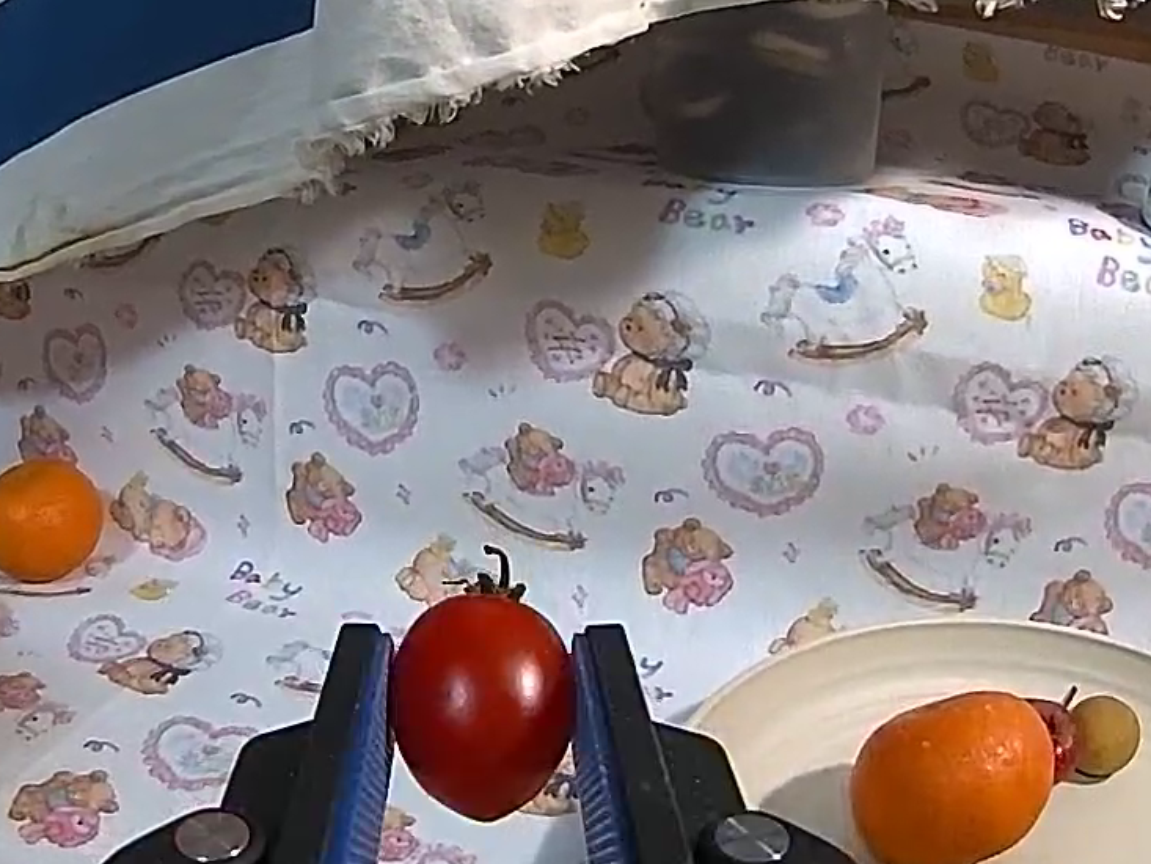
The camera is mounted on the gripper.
**Question:** To move the view from the mandarin located at 952,779 over to the red cherry tomato located at 481,673, should the camera pan left or right?
**Answer:** Left.

**Question:** Suppose this picture is shown in a mirrored, selfie-style preview. Does the mandarin located at 952,779 appear on the left or right side of the red cherry tomato located at 481,673?
**Answer:** Left.

